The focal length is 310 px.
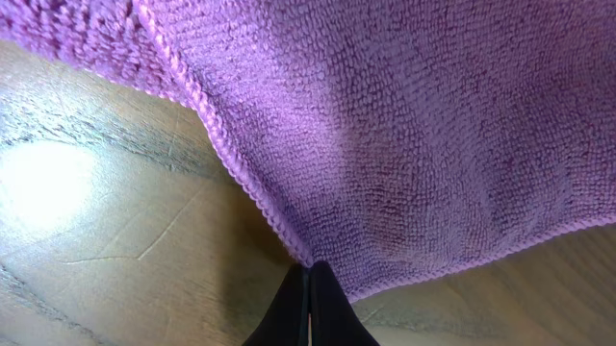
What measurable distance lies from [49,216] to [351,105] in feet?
0.285

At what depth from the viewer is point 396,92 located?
0.288 ft

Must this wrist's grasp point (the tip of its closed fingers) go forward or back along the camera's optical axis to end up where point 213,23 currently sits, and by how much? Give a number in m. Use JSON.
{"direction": "back", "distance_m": 0.021}

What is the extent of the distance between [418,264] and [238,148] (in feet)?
0.235

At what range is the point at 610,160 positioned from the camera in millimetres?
101

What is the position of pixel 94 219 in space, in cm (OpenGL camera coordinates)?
(-5.8, -1.3, -8.6)

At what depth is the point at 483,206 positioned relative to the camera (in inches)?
4.08

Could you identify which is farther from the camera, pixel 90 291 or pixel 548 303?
pixel 548 303

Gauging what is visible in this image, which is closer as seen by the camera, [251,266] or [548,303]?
[251,266]

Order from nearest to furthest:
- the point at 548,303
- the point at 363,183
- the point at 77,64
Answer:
the point at 77,64, the point at 363,183, the point at 548,303

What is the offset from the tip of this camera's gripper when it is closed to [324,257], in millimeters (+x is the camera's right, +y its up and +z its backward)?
(7, 7, -5)

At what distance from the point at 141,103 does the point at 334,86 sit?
0.051m

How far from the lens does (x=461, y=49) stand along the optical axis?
0.091 meters

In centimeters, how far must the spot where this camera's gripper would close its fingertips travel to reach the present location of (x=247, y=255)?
2.0

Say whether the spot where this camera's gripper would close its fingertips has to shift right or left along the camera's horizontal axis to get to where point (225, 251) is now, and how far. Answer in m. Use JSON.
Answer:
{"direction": "left", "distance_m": 0.024}

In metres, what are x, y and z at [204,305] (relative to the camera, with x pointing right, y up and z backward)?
(-0.032, -0.043, -0.099)

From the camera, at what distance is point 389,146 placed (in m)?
0.092

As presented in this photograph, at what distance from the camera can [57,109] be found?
77 mm

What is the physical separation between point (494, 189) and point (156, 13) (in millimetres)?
111

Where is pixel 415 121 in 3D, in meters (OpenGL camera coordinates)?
(0.032, 0.015, -0.091)

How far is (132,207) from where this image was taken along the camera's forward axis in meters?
0.087

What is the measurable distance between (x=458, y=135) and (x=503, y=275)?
0.069 meters

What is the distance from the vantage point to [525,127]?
101 mm

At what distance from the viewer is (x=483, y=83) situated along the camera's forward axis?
9.5 cm

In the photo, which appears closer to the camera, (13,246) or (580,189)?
(13,246)

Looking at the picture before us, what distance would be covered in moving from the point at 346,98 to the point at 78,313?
0.100m

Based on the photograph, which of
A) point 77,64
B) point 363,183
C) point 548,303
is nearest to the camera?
point 77,64
